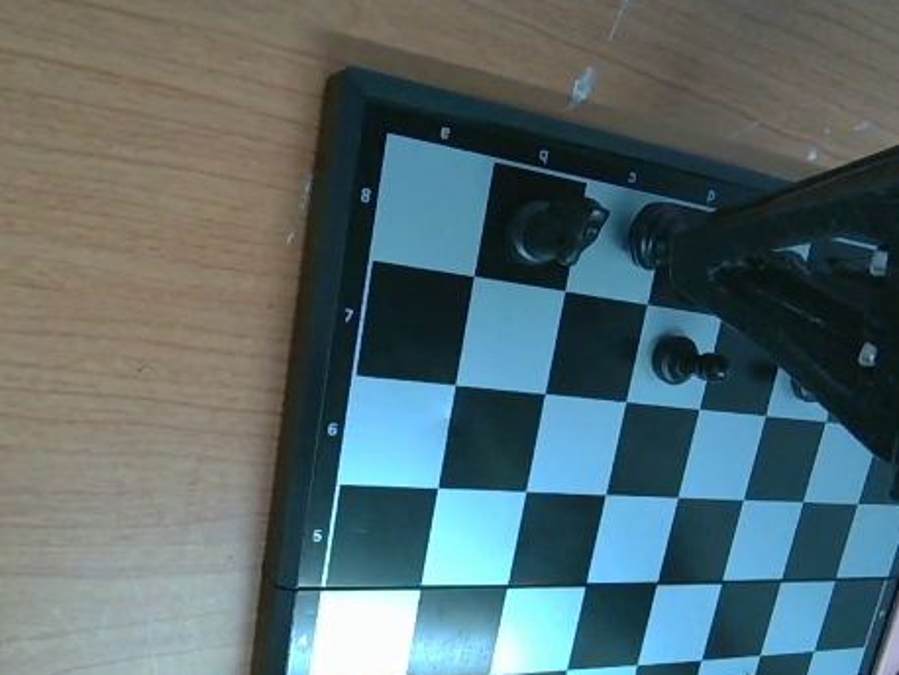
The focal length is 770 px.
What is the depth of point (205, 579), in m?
0.23
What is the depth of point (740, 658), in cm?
30.1
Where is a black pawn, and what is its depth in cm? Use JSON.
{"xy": [687, 360], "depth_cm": 24.2}
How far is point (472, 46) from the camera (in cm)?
21.8
